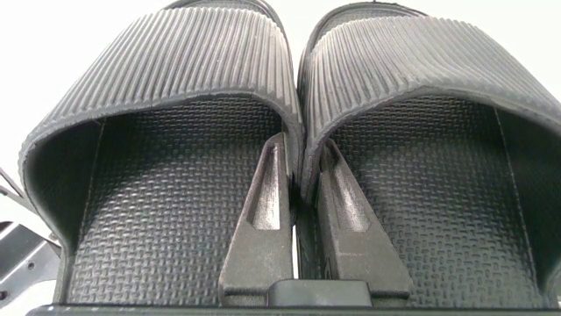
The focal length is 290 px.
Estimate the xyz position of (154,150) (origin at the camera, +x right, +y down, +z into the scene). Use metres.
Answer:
(-0.053, -0.003, 0.121)

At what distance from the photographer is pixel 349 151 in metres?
0.125

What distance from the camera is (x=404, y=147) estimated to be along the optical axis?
0.125 metres

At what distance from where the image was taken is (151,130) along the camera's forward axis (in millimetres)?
123

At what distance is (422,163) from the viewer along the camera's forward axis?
0.122m

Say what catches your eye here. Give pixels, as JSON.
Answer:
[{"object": "black slippers", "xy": [175, 104]}]

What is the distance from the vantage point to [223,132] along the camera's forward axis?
12.5 centimetres

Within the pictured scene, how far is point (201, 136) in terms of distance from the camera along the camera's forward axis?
12.4cm

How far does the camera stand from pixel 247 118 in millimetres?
126

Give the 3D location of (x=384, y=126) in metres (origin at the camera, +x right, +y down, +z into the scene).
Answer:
(0.047, -0.013, 0.128)

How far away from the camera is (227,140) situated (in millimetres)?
124
